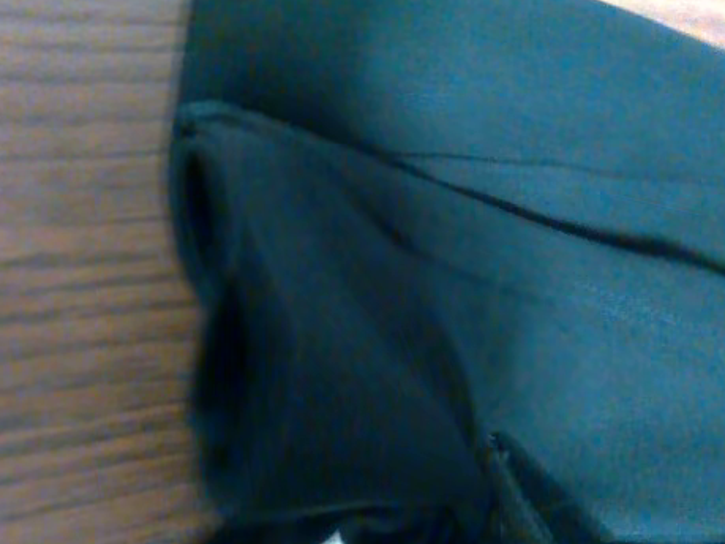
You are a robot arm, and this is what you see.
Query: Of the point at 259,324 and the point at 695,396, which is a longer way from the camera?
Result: point at 695,396
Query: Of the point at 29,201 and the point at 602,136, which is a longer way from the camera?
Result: point at 602,136
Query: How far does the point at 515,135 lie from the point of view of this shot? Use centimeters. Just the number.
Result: 11.4
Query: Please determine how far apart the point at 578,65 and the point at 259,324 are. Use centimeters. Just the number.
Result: 9.4
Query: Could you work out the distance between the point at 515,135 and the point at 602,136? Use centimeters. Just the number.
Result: 2.4
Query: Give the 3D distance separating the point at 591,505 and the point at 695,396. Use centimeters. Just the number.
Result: 3.8
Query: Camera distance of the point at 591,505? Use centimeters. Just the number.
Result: 11.2
